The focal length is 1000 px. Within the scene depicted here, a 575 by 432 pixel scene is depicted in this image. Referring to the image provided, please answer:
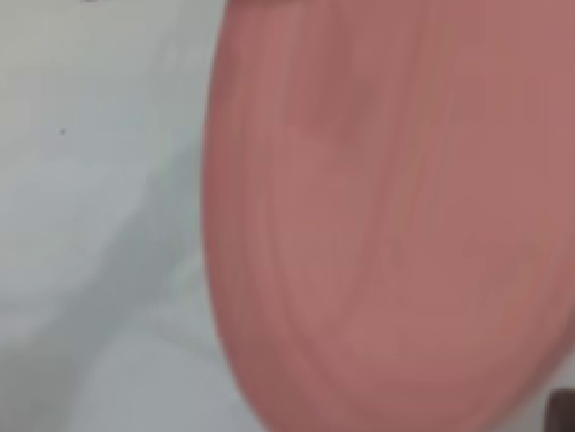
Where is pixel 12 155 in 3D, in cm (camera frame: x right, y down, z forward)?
(-19.6, -4.4, 73.3)

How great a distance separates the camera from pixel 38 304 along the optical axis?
0.64 metres

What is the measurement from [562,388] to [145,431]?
0.23 metres

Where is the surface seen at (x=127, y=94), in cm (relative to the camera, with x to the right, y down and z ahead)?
(-10.8, -8.2, 68.3)

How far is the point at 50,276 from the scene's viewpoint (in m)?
0.64

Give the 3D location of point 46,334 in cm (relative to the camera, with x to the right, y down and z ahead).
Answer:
(-14.5, 7.2, 61.9)

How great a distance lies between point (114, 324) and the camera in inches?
23.11

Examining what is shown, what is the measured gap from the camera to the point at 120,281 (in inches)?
23.63

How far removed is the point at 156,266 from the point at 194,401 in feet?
0.32

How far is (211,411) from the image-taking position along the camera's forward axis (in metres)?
0.52

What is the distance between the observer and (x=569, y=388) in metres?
0.41

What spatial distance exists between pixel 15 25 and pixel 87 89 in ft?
0.47

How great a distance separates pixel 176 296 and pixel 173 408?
0.07 m

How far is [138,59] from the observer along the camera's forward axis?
2.274ft

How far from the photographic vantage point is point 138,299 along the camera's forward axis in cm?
58.4

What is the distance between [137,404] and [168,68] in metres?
0.23

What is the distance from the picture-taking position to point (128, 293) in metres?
0.59
